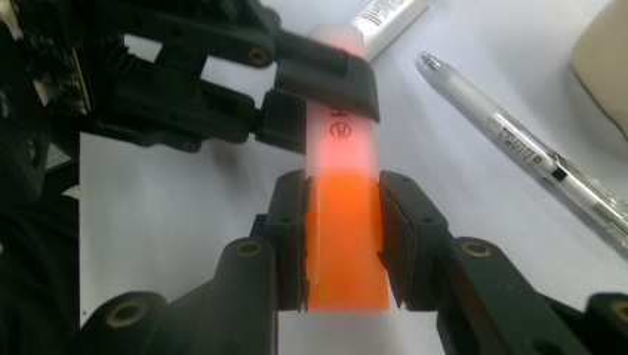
Is it the case that point (135, 59) lies farther from the camera than point (239, 209)?

No

camera-to-point (508, 157) minus camera-to-point (384, 182), in m?

0.069 metres

What is the depth value of point (58, 59), in m?

0.095 metres

Is the separation between point (608, 39) and the camera under 0.32 metres?

Yes

